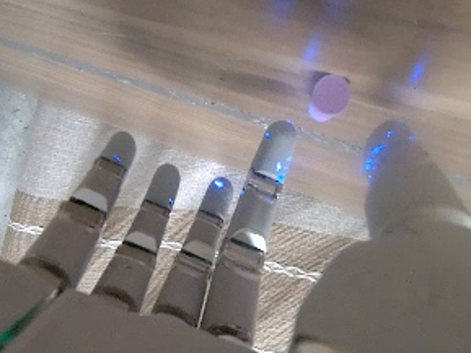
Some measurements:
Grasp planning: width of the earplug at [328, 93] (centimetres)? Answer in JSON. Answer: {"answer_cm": 1.5}
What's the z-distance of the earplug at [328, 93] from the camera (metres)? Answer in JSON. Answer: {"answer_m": 0.134}
